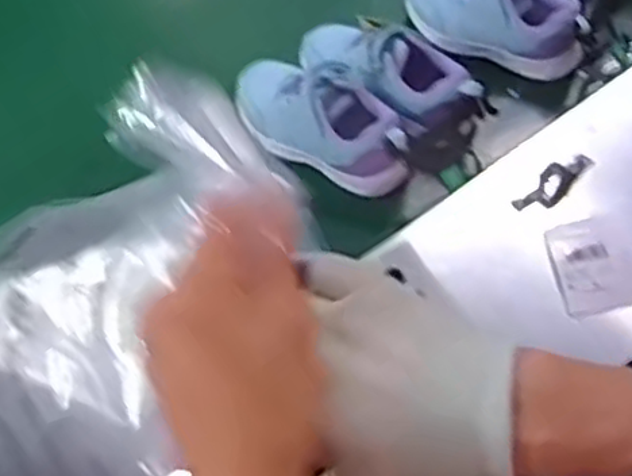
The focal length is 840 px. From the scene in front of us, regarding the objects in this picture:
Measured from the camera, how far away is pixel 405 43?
0.71 metres

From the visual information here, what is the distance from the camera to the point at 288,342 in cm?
33.2

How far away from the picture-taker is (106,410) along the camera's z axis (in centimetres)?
42.2

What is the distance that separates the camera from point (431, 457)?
1.195 feet

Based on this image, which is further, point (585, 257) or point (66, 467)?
point (585, 257)

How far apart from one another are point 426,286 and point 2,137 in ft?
2.30

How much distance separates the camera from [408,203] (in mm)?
731

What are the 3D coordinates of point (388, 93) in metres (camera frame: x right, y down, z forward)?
(0.063, -0.124, 0.716)

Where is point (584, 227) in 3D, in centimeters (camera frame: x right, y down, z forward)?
(20.8, -0.8, 64.2)

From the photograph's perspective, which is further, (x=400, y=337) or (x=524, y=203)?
(x=524, y=203)

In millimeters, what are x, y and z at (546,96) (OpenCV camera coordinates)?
(220, -134, 782)

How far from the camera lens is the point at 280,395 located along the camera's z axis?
328 millimetres

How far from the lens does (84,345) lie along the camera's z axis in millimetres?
431

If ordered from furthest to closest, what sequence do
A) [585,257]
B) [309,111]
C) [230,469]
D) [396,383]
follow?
[309,111]
[585,257]
[396,383]
[230,469]

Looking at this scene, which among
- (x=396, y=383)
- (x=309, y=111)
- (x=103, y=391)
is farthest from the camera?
(x=309, y=111)

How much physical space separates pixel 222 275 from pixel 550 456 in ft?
0.51

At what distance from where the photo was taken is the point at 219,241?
325 millimetres

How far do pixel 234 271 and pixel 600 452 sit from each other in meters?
0.17

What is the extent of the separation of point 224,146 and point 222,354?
0.11 m

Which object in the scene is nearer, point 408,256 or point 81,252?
point 81,252

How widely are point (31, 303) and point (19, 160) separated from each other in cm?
73.6

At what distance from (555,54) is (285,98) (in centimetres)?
24.7

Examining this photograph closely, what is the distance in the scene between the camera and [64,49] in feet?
3.67
